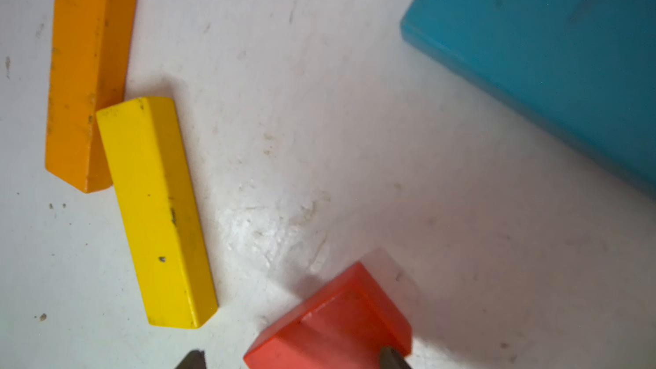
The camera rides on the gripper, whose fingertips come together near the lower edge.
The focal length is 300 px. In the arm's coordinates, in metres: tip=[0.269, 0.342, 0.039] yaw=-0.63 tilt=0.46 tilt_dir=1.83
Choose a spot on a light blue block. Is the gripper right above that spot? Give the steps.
Light blue block: at (601, 56)
Where the gripper would land: (312, 343)
Offset right in the image: about 0.066 m
Offset up in the image: about 0.086 m
Image right, in the arm's axes = (cos(yaw), sin(yaw)) = (cos(-0.63), sin(-0.63)) = (0.808, -0.589)
Image up, in the arm's axes = (-sin(yaw), cos(yaw)) = (0.589, 0.808)
Move = offset right * image right + offset up * image up = 0.066 * (0.808, -0.589) + 0.086 * (0.589, 0.808) = (0.104, 0.031) m
New position = tip + move = (0.269, 0.342) + (0.104, 0.031) = (0.373, 0.373) m
Distance to move = sqrt(0.104^2 + 0.031^2) = 0.109 m
Lined up (within 0.02 m)? 0.109 >= 0.02, so no
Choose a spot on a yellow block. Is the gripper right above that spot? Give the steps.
Yellow block: at (138, 125)
Where the gripper would land: (312, 343)
Offset right in the image: about -0.071 m
Offset up in the image: about 0.072 m
Image right, in the arm's axes = (cos(yaw), sin(yaw)) = (cos(-0.63), sin(-0.63)) = (0.808, -0.589)
Image up, in the arm's axes = (-sin(yaw), cos(yaw)) = (0.589, 0.808)
Move = offset right * image right + offset up * image up = -0.071 * (0.808, -0.589) + 0.072 * (0.589, 0.808) = (-0.015, 0.100) m
New position = tip + move = (0.269, 0.342) + (-0.015, 0.100) = (0.254, 0.442) m
Distance to move = sqrt((-0.015)^2 + 0.100^2) = 0.101 m
Lined up (within 0.02 m)? 0.101 >= 0.02, so no
